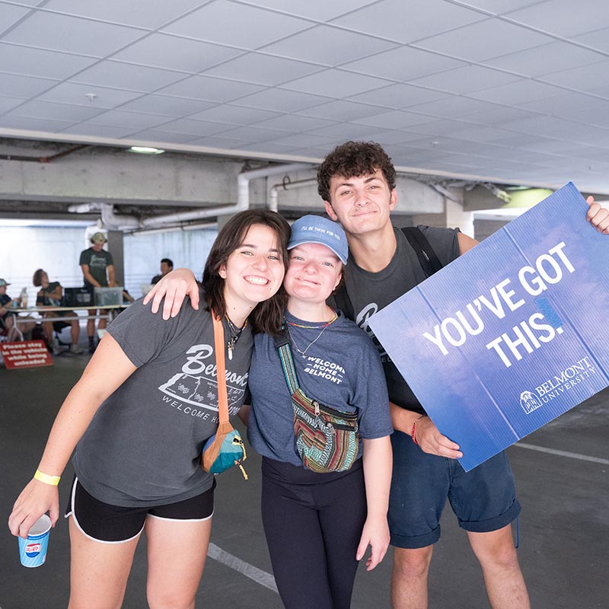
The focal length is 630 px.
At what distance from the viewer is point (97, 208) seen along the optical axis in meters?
17.5

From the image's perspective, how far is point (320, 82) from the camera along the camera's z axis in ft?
19.4

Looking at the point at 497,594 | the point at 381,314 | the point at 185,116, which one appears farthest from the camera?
the point at 185,116

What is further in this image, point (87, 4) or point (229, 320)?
point (87, 4)

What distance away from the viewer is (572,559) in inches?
120

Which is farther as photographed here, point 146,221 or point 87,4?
point 146,221

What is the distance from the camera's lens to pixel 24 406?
662 cm

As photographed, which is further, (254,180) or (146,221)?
(146,221)

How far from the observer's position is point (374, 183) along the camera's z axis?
201 centimetres

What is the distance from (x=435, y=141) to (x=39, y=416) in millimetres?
6359

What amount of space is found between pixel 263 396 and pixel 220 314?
10.8 inches

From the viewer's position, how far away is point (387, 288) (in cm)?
205

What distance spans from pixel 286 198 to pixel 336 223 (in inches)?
441

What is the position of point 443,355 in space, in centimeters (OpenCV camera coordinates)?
(39, 14, 175)

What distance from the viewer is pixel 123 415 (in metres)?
1.75

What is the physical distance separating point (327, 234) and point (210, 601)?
184cm

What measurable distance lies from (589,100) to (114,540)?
22.8 ft

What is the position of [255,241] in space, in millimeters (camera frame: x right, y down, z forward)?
(-139, -178, 1779)

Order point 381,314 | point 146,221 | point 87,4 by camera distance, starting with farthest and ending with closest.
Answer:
point 146,221, point 87,4, point 381,314

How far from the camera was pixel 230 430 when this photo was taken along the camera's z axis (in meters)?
1.78

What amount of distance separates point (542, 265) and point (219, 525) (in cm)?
256

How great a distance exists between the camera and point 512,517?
212 cm

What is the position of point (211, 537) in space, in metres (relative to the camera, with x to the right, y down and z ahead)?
(-0.51, 1.26, 3.40)
